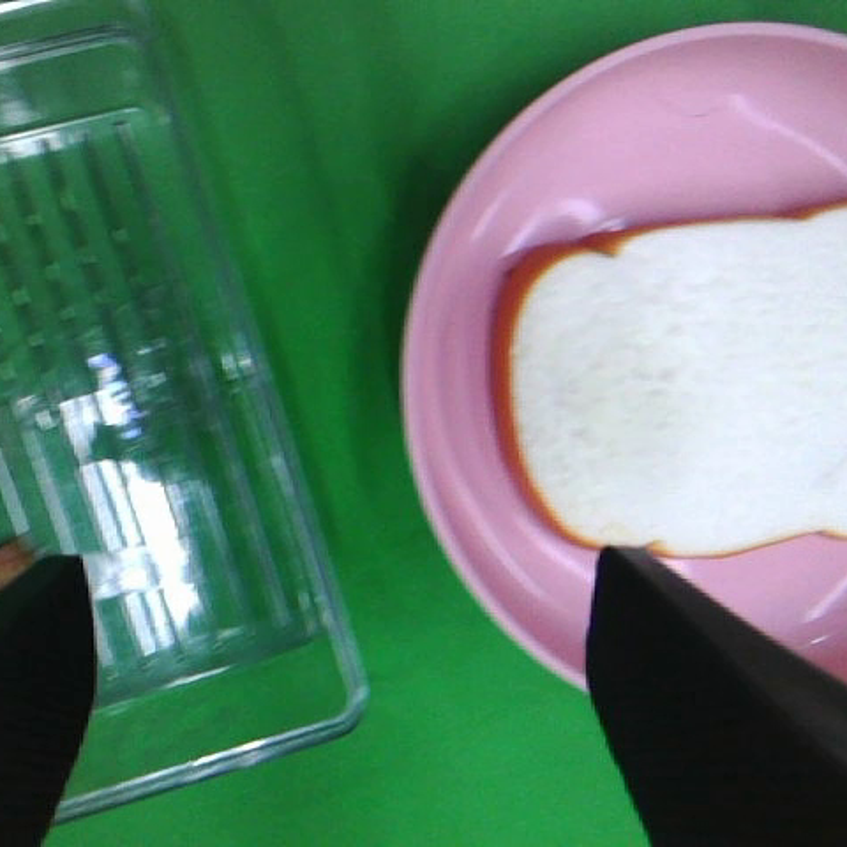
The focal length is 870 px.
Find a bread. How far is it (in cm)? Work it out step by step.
Pixel: (701, 378)
Opposite edges: (693, 223), (724, 553)
Span in the image = sqrt((724 - 693)^2 + (553 - 223)^2) = 331 px
True span ≈ 9.9 cm
Depth = focal length * true span / span in the image = 870 * 9.9 / 331 = 26.0 cm
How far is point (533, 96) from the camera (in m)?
0.271
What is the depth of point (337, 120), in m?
0.264
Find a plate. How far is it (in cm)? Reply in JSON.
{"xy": [724, 119], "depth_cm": 26.9}
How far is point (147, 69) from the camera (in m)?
0.256
